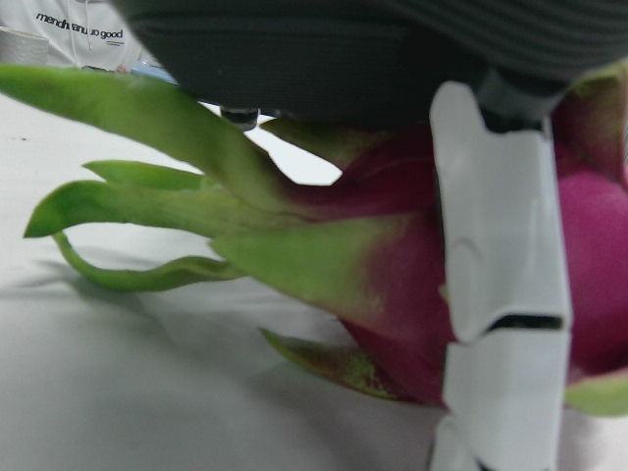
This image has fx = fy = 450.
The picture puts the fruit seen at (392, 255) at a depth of 3.7 inches.
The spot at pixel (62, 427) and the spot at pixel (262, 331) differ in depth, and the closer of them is the spot at pixel (62, 427).
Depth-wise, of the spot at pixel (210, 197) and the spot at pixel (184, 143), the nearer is the spot at pixel (184, 143).
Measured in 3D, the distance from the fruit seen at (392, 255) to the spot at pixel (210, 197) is 2.4 inches.
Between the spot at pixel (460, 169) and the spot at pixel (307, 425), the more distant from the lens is the spot at pixel (307, 425).
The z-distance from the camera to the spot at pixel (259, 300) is 7.6 inches.
